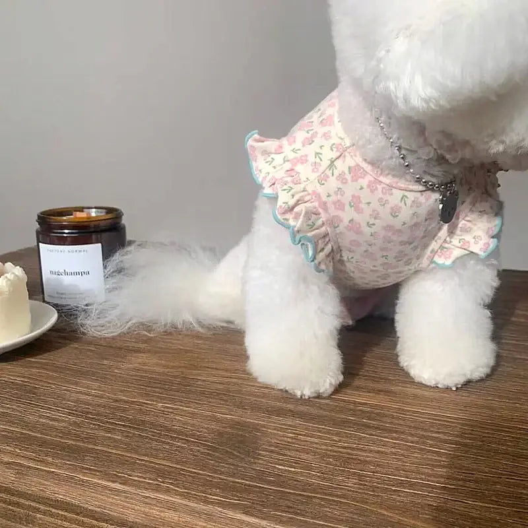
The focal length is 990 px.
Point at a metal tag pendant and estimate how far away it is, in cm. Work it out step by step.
Position in the image: (448, 205)
Edge pixels: (445, 223), (452, 190)
Apparent size = sqrt((452 - 445)^2 + (223 - 190)^2) = 34 px
Real size ≈ 2.4 cm
Depth = focal length * real size / apparent size = 990 * 2.4 / 34 = 69.9 cm
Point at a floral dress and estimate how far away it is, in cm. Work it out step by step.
Position in the image: (366, 206)
Edge pixels: (249, 161), (491, 252)
Apparent size = sqrt((491 - 249)^2 + (252 - 161)^2) = 259 px
Real size ≈ 18.7 cm
Depth = focal length * real size / apparent size = 990 * 18.7 / 259 = 71.5 cm
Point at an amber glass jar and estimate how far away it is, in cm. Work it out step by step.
Position in the image: (77, 252)
Edge pixels: (57, 306), (93, 207)
Apparent size = sqrt((93 - 57)^2 + (306 - 207)^2) = 105 px
Real size ≈ 9.2 cm
Depth = focal length * real size / apparent size = 990 * 9.2 / 105 = 86.7 cm
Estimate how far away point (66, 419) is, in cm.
68.6
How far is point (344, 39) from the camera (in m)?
0.64
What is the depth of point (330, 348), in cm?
73.1
